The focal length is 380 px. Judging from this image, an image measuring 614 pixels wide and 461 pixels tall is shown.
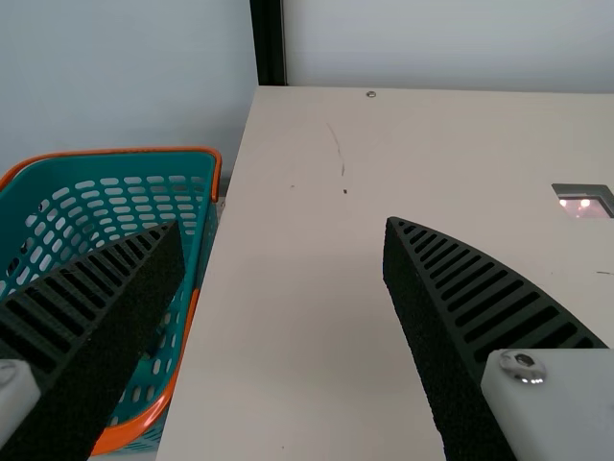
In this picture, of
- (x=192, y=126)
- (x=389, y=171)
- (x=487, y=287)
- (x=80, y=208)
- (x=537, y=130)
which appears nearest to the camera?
(x=487, y=287)

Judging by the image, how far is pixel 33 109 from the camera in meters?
0.64

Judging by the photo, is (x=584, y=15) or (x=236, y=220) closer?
(x=236, y=220)

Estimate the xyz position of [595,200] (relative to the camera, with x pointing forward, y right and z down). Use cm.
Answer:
(39.7, 30.9, -2.6)

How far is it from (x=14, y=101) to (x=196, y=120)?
0.31 metres

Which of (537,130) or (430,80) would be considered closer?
(537,130)

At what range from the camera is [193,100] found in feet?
2.04

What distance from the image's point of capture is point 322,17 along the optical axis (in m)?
0.52

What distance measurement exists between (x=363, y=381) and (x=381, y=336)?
39mm

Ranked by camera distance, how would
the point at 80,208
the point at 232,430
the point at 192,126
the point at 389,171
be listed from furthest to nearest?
the point at 192,126
the point at 80,208
the point at 389,171
the point at 232,430

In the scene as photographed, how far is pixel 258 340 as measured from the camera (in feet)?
0.97

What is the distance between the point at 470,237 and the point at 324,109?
0.26 meters

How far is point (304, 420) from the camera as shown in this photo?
0.26 metres

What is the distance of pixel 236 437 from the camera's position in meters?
0.25

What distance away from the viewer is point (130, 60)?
0.57m

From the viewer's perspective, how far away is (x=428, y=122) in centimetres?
48.9

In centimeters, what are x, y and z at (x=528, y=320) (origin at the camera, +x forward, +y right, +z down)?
(8.2, 4.9, 2.1)

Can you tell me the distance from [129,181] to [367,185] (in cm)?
36.8

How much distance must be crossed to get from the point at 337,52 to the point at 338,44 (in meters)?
0.01

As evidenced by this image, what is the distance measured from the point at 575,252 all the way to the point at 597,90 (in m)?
0.38

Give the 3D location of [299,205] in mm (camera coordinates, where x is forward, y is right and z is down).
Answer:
(391, -8, -20)

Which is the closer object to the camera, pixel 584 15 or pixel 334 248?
pixel 334 248

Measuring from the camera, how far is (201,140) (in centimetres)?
68.4
